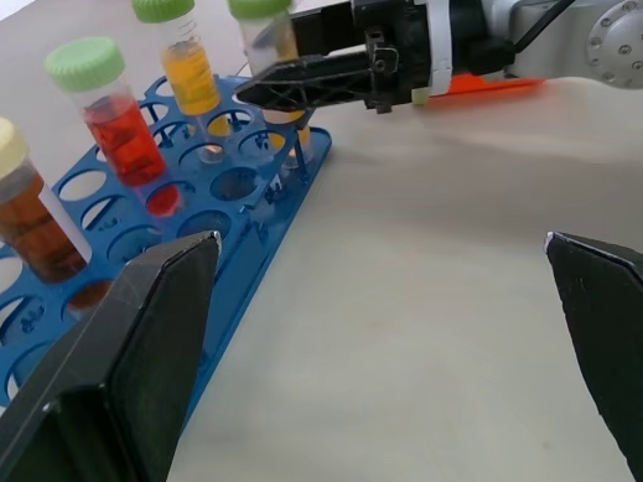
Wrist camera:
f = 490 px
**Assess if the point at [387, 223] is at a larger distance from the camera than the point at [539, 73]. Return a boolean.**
True

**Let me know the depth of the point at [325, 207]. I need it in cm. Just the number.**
32.2

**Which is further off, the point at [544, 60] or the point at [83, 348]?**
point at [544, 60]

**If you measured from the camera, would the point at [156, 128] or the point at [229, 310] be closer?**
point at [229, 310]

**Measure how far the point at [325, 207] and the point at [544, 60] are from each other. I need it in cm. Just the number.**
15.6

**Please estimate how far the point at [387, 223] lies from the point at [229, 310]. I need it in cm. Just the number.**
10.9

